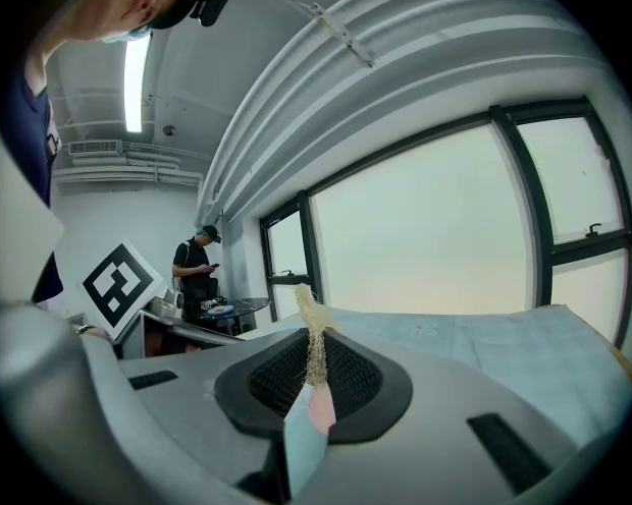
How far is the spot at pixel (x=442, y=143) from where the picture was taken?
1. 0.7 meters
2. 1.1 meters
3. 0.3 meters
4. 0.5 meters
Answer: 1
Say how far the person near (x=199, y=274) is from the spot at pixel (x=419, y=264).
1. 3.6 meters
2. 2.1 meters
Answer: 2
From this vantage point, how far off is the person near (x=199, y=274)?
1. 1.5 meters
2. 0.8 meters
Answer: 1
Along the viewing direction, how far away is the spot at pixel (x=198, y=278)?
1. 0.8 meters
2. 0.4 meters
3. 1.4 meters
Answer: 3
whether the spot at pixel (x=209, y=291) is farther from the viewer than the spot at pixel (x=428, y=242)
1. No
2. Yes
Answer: 2
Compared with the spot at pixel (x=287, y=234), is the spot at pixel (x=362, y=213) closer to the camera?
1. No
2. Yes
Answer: 2
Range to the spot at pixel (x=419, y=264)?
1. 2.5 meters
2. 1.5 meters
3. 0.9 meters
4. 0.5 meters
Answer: 3
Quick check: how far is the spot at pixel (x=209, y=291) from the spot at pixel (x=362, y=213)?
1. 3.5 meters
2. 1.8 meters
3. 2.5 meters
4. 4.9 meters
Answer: 2
